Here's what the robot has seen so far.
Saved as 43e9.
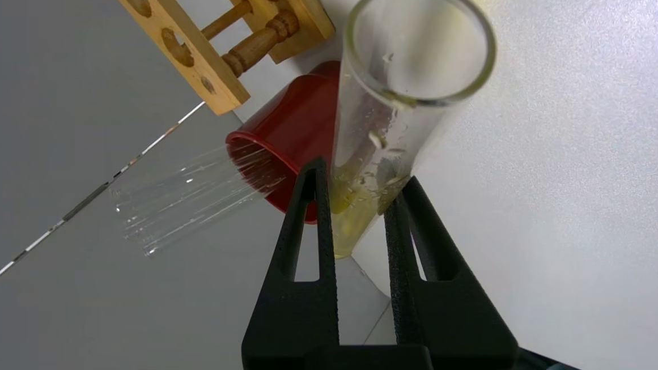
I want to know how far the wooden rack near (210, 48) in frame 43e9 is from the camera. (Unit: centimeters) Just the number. 18.3
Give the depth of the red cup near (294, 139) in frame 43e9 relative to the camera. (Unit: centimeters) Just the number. 20.8
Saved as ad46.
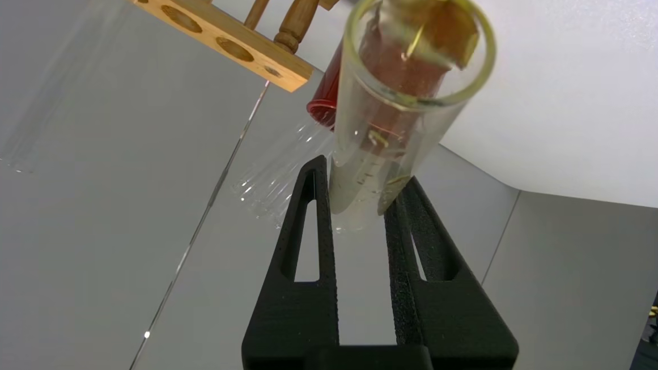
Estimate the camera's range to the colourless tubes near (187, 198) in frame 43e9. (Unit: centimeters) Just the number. 39.8
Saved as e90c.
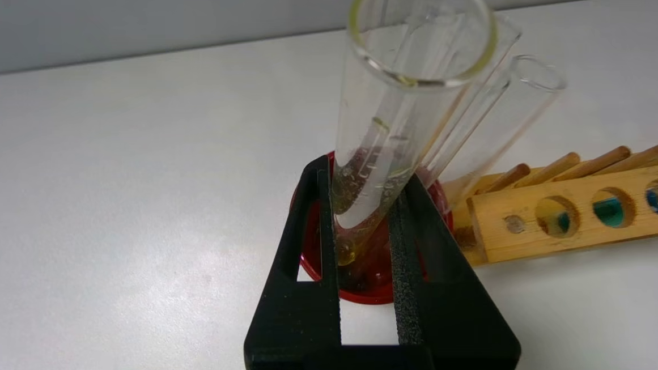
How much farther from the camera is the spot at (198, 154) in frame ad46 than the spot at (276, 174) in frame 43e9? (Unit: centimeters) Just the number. 13.0
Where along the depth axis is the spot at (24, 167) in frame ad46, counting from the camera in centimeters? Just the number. 35.4
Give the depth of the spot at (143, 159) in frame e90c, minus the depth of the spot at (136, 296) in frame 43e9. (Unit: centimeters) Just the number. -8.4
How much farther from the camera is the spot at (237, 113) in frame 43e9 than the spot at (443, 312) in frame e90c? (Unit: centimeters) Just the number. 34.1
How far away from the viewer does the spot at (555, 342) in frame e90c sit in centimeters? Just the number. 25.1
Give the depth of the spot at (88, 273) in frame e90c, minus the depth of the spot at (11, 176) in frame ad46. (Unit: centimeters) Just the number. -8.9
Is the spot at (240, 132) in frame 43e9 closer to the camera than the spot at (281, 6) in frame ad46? yes
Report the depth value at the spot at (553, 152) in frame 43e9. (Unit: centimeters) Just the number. 20.5
